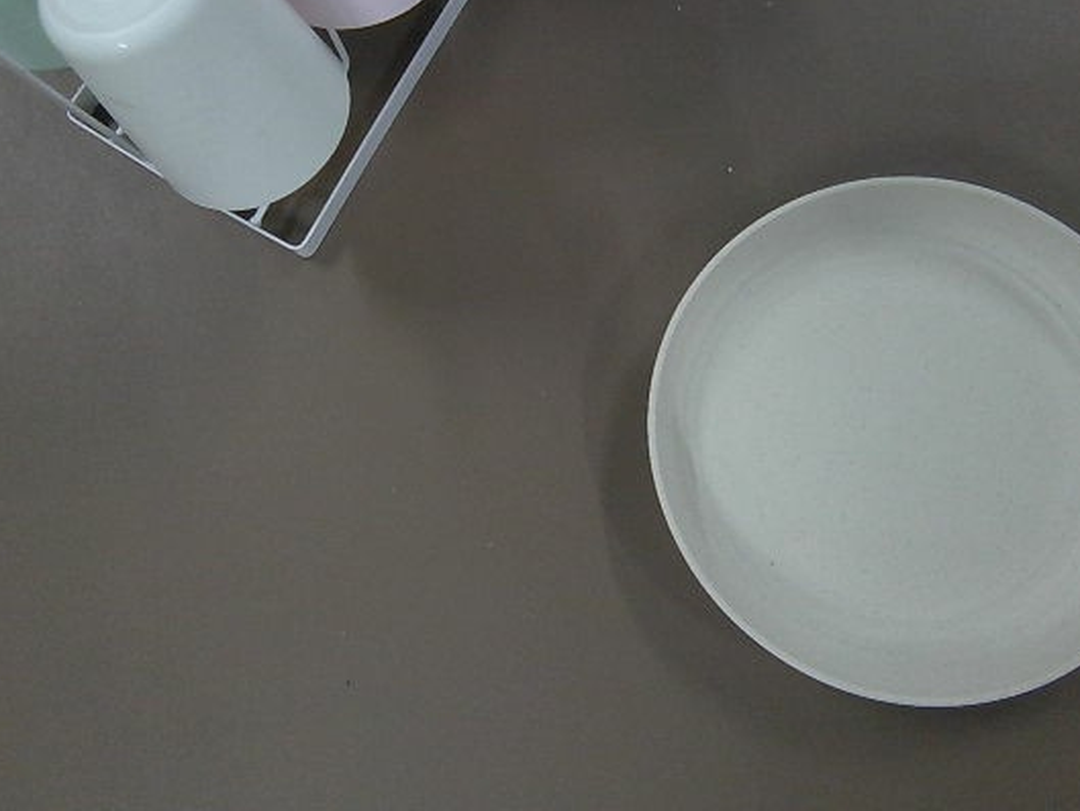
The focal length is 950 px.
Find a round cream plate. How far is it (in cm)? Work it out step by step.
Position in the image: (915, 387)
Edges: (912, 178), (912, 703)
Size in the image = 703 - 178 = 525 px
True size ≈ 19.9 cm
Distance = focal length × true size / size in the image = 950 × 19.9 / 525 = 36.0 cm
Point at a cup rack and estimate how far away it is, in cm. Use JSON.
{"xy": [292, 223], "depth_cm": 42.1}
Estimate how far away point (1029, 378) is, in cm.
37.7
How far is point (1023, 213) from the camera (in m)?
0.368
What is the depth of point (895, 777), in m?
0.363
